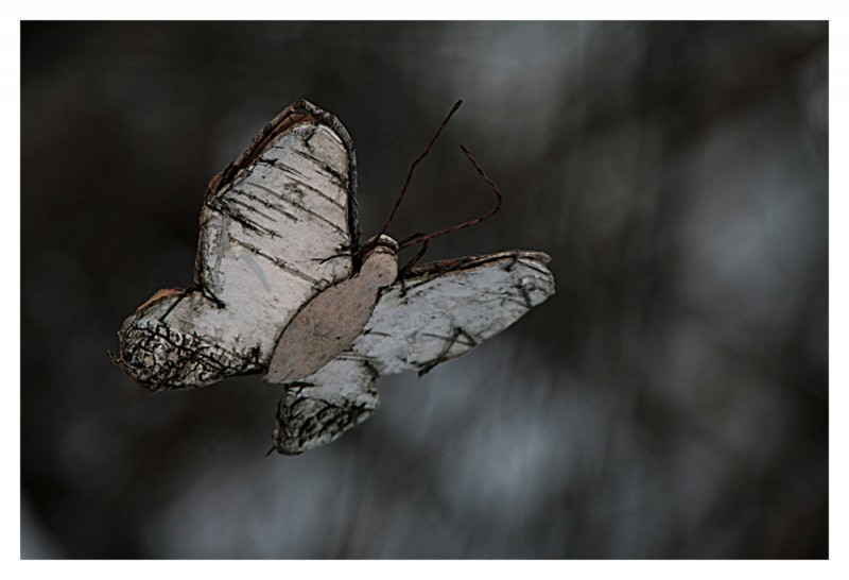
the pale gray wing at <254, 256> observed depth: 32.1 cm
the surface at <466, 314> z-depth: 35.2 cm
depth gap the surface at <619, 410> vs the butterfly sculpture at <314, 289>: 14.0 cm
